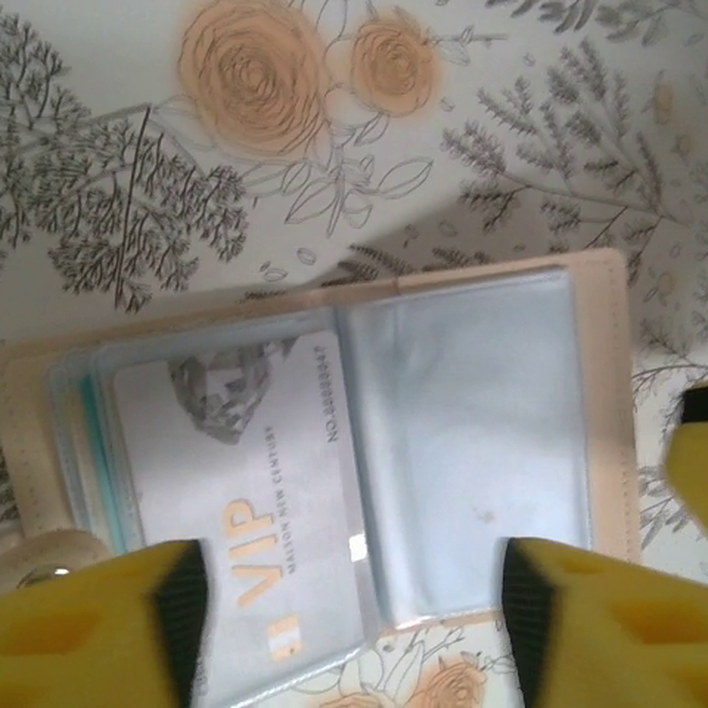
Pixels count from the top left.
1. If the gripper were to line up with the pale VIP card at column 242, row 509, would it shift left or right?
Left
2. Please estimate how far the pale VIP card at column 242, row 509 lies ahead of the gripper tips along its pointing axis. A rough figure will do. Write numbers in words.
Four centimetres
